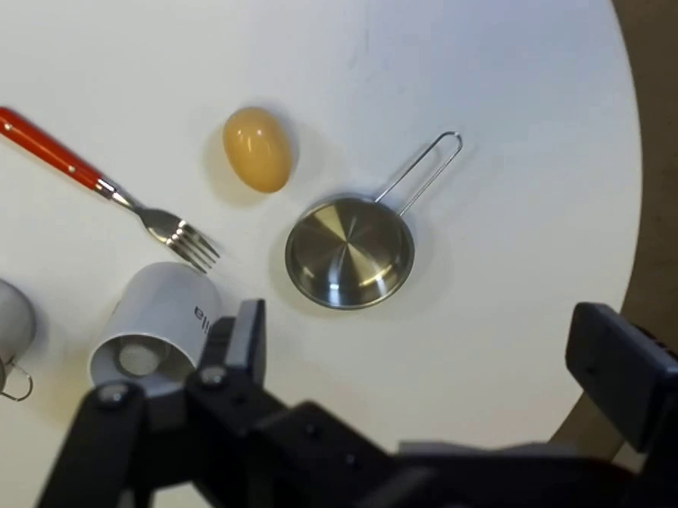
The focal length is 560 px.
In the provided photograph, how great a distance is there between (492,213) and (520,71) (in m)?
0.107

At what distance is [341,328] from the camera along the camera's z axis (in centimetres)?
49.2

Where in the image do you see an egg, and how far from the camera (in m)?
(258, 151), 0.374 m

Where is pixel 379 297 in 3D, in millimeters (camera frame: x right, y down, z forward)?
(32, 34, 437)

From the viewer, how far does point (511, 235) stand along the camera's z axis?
1.478 feet

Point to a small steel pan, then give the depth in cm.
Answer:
(349, 253), 42.8 cm

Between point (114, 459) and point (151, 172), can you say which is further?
point (151, 172)

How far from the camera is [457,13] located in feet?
1.213

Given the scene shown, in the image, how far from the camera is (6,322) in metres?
0.432

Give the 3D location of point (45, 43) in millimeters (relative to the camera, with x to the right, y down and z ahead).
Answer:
(-199, -143, 370)

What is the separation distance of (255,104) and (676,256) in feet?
3.643

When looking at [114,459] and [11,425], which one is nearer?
[114,459]

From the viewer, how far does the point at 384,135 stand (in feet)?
1.339

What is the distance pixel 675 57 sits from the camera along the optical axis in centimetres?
101.4

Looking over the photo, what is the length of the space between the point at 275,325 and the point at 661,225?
986 mm

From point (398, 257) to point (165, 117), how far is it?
0.657ft

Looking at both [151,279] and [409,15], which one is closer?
[409,15]

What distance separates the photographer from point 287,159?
1.278 feet

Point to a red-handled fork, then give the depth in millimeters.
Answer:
(51, 152), 395 millimeters

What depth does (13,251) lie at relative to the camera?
0.442 m
